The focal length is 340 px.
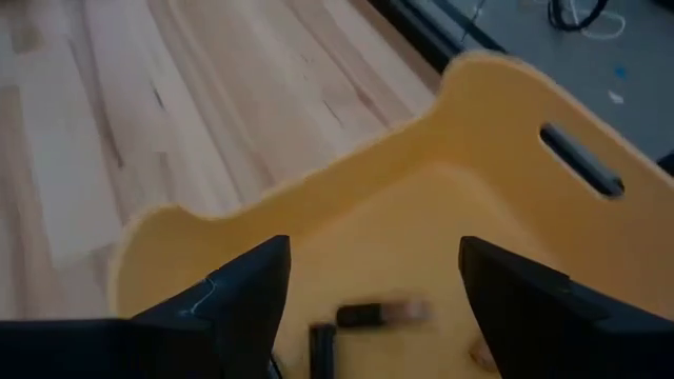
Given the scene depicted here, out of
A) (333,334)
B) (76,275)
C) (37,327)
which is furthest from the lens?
(76,275)

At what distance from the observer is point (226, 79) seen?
0.27 m

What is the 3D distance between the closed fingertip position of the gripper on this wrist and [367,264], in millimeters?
89

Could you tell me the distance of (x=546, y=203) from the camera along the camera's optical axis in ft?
0.60

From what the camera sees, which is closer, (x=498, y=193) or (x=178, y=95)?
(x=498, y=193)

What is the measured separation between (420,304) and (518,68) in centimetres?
12.9

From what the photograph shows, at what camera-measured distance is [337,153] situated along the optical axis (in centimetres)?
23.5

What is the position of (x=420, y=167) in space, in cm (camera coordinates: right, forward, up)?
(5.2, 21.8, 1.5)

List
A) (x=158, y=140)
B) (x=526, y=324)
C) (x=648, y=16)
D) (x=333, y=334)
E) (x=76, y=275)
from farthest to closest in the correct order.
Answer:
1. (x=648, y=16)
2. (x=158, y=140)
3. (x=76, y=275)
4. (x=333, y=334)
5. (x=526, y=324)

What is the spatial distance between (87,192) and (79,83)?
10.3cm

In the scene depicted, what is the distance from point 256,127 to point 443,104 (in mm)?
130

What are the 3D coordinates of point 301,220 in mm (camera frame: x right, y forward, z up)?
(-21, 190, -16)

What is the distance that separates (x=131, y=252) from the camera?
0.398 feet

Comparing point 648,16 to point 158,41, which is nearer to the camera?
point 158,41

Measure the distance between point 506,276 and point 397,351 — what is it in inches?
4.49

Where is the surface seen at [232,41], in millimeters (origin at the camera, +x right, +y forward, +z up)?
(-90, 287, 126)

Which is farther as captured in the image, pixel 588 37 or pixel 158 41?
pixel 588 37

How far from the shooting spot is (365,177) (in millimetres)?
195

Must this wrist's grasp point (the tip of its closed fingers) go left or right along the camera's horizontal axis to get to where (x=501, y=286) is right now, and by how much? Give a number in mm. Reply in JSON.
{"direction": "right", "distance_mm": 28}

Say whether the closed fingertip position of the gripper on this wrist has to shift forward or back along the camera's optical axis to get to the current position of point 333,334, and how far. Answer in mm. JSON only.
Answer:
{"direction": "forward", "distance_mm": 65}

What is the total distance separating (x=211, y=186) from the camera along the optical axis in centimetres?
22.3

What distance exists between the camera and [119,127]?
0.24 meters

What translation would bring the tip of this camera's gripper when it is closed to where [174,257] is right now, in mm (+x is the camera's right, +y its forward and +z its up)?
(-78, 30, -8)

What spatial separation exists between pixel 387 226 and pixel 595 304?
14.3cm

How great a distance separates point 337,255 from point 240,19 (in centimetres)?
23.2

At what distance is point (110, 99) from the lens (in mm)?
258

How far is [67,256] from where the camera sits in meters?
0.20
